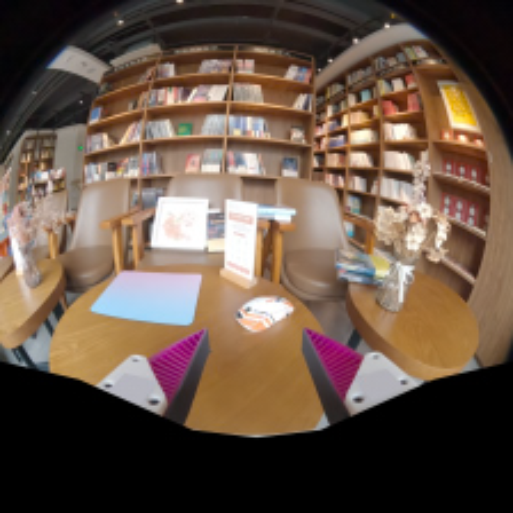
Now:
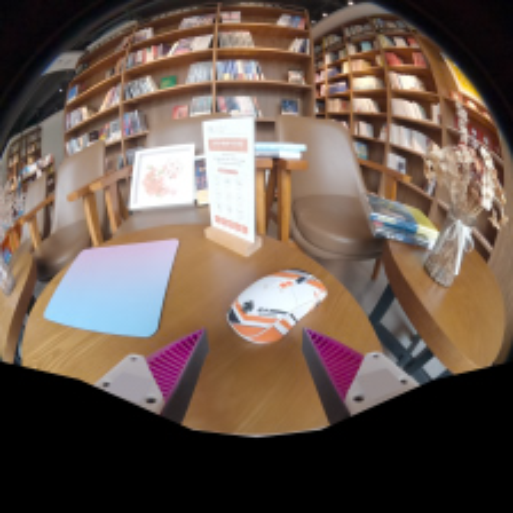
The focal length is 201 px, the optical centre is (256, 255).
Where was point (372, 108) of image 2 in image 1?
[366, 162]
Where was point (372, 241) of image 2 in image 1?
[341, 285]
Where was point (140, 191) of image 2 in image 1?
[160, 232]
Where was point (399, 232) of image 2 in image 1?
[359, 276]
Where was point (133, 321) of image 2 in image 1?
[175, 317]
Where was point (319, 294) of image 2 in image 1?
[288, 308]
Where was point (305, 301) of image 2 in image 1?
[279, 309]
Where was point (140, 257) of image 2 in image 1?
[175, 282]
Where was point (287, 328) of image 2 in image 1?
[268, 324]
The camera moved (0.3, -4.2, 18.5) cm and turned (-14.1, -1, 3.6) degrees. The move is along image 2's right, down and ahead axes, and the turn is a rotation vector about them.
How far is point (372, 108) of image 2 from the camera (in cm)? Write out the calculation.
In image 1: (366, 162)
Lens distortion: too large to triangulate
Depth ≈ 161.5 cm
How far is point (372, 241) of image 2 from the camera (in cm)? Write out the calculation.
In image 1: (341, 285)
Lens distortion: too large to triangulate
Depth ≈ 55.9 cm
